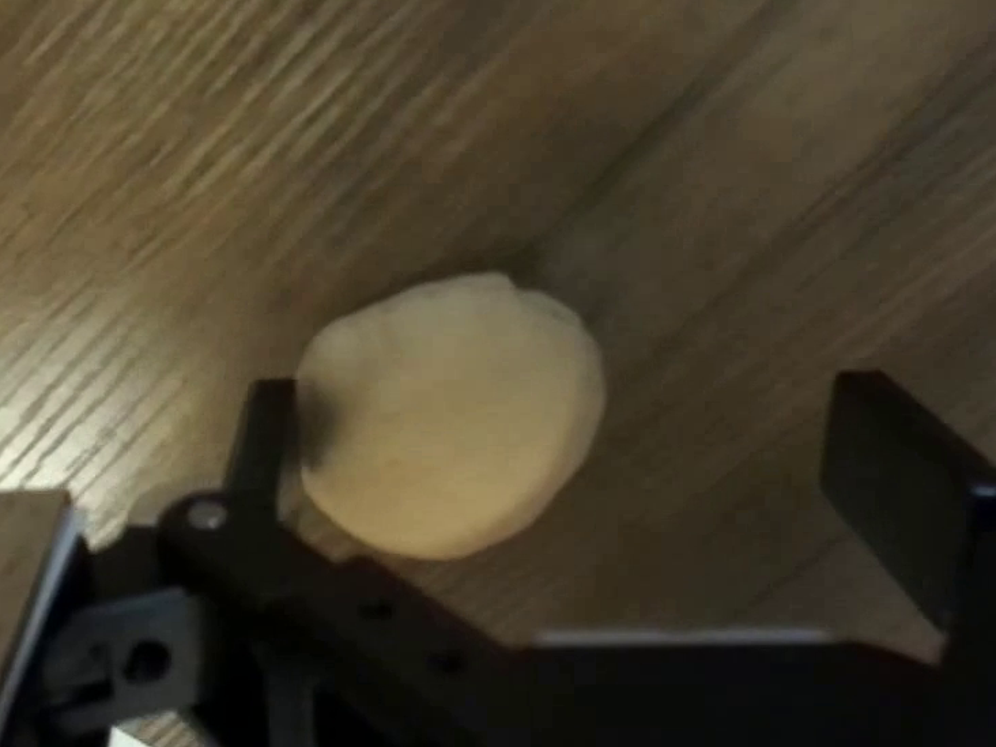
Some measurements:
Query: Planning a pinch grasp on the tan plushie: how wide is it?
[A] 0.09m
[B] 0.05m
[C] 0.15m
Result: B
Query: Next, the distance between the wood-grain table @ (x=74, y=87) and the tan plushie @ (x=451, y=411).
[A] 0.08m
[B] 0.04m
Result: A
